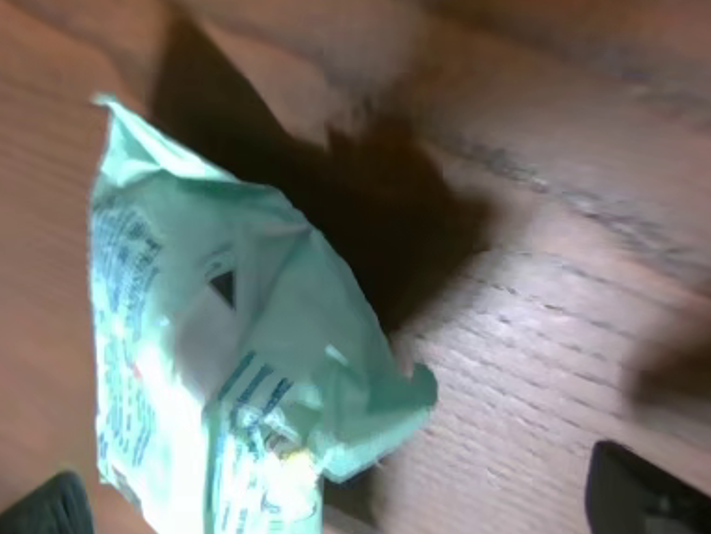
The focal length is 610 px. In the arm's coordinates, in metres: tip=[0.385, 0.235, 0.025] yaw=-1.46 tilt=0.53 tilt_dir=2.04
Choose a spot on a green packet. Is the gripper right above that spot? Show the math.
Green packet: at (233, 421)
Spot straight below the gripper: (317, 507)
Error right in the image ≈ -0.010 m
Error up in the image ≈ 0.020 m
Image right, in the arm's axes = (cos(yaw), sin(yaw)) = (cos(-1.46), sin(-1.46)) = (0.111, -0.994)
Image up, in the arm's axes = (-sin(yaw), cos(yaw)) = (0.994, 0.111)
Move = error right * image right + error up * image up = -0.010 * (0.111, -0.994) + 0.020 * (0.994, 0.111) = (0.019, 0.012) m
New position = tip + move = (0.385, 0.235) + (0.019, 0.012) = (0.404, 0.247) m
Distance to move = sqrt(0.019^2 + 0.012^2) = 0.022 m
Lined up (within 0.02 m)? 0.022 >= 0.02, so no
